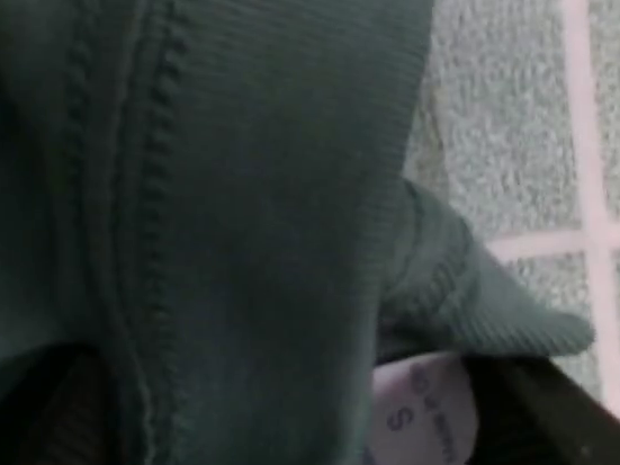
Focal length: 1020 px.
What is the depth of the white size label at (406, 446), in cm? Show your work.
Real span ≈ 1.1 cm
Endpoints: (370, 438), (468, 461)
Span in the image = √((468 − 370)² + (461 − 438)²) = 101 px
Depth = focal length × real span ÷ span in the image = 1020 × 1.1 ÷ 101 = 11.1 cm
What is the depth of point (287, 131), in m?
0.114
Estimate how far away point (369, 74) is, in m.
0.117
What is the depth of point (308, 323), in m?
0.116
